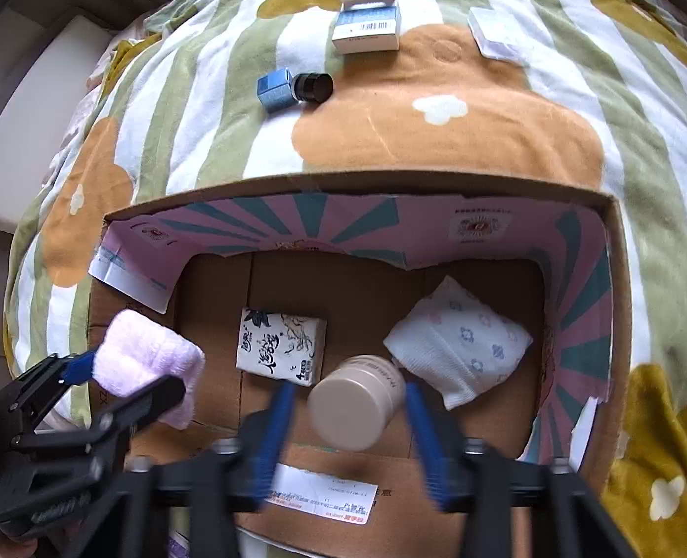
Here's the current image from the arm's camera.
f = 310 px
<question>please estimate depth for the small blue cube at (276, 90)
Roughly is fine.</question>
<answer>Roughly 27 cm from the viewpoint.</answer>
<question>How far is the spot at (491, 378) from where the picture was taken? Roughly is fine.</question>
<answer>15 cm.</answer>
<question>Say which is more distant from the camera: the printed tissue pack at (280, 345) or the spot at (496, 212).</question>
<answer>The printed tissue pack at (280, 345) is further.</answer>
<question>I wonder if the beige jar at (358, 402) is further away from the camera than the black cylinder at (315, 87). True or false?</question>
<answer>False</answer>
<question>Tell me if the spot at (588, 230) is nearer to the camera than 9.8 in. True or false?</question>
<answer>True</answer>
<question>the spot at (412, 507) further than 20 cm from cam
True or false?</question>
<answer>False</answer>
